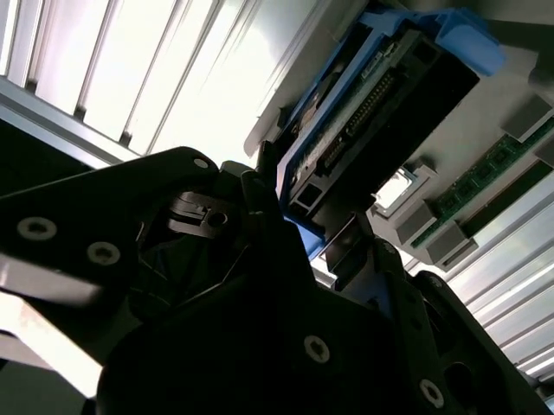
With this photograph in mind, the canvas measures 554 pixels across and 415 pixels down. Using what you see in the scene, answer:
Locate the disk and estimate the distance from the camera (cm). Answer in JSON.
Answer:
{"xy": [381, 96], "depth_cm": 10.1}

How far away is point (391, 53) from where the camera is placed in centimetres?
10.6

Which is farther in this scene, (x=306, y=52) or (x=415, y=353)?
(x=306, y=52)

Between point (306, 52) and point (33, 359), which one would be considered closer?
point (33, 359)

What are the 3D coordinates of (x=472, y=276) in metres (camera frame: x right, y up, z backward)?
(0.191, -0.069, -0.330)

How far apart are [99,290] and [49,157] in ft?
4.668

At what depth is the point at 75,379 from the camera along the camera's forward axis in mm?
63

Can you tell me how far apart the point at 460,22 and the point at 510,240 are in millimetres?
290

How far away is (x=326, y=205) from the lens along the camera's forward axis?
120 mm

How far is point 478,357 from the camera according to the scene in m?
0.096

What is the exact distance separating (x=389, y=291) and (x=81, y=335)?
74mm

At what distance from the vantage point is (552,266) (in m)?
0.315

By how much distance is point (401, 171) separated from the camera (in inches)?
10.27

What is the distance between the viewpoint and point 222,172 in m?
0.116

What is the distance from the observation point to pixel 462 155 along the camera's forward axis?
25.9 cm

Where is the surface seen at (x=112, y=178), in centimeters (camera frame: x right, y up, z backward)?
(-4.1, 0.7, -8.5)

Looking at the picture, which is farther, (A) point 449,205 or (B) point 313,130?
(A) point 449,205

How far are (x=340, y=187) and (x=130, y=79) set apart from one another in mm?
214
